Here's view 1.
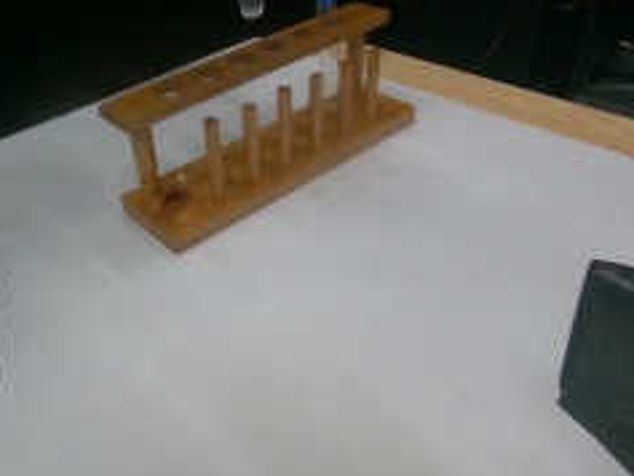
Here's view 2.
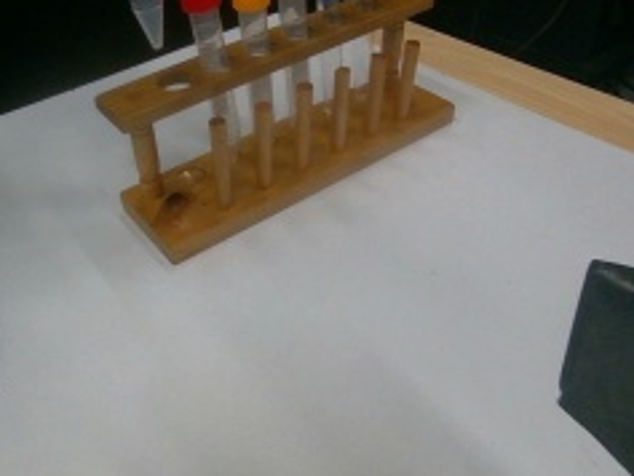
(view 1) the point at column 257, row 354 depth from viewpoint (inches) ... 11.9
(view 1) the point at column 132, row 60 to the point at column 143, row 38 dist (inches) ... 1.8
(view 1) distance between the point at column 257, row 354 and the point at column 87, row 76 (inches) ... 35.4
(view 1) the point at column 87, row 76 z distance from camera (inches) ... 40.4
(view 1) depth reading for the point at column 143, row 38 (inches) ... 43.0
